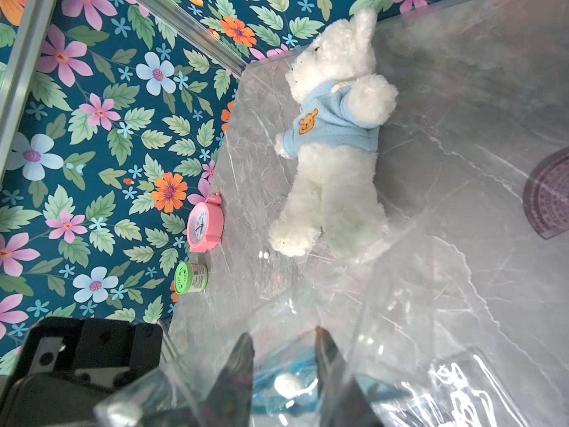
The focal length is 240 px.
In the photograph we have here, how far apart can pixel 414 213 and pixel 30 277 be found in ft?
2.465

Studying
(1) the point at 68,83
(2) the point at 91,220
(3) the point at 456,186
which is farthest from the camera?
(2) the point at 91,220

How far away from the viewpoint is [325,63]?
299mm

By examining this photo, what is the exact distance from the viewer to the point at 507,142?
0.249 metres

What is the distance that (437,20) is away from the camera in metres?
0.321

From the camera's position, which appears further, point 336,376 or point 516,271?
point 516,271

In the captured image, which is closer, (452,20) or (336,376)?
(336,376)

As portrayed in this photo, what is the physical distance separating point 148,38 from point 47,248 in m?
0.499

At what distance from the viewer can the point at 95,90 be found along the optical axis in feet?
1.649

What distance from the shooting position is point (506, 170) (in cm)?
24.6

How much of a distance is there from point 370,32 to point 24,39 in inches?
22.35

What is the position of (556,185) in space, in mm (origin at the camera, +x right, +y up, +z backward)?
(246, 24, -221)

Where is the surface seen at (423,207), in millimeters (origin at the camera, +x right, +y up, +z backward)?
(166, 6, -291)

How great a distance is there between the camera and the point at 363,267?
325 mm

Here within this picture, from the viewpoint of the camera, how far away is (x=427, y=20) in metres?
0.330

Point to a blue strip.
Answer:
(309, 357)

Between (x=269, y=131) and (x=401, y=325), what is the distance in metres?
0.409

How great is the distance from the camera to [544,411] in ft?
0.668
